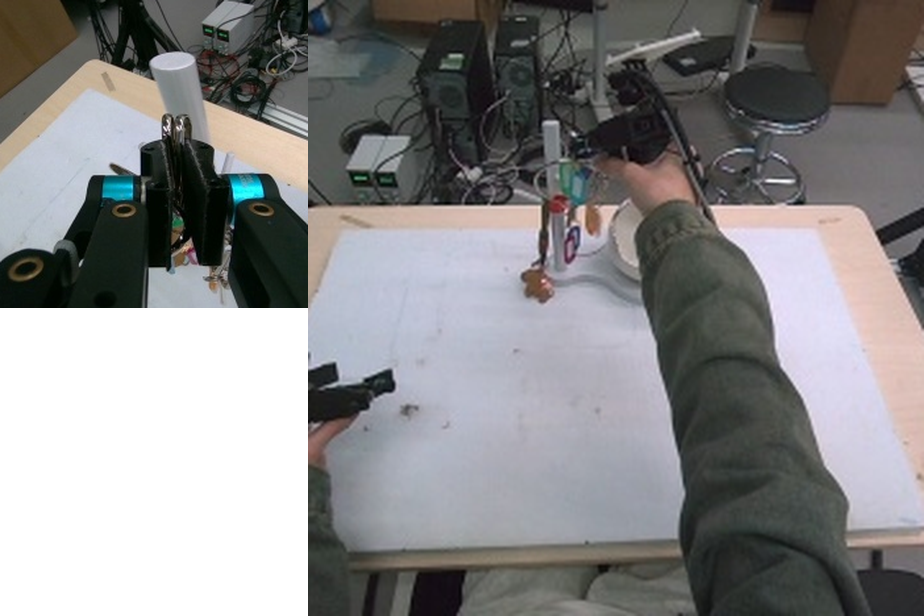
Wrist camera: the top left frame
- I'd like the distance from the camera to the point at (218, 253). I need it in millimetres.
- 86 millimetres.
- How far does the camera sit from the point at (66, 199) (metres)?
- 0.420 metres.
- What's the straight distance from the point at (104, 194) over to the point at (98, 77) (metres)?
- 0.544 metres.
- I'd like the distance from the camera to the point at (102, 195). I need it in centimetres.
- 8.3 centimetres.
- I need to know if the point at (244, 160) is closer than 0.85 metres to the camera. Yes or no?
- Yes.
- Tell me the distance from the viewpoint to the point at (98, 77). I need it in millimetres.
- 589 millimetres.
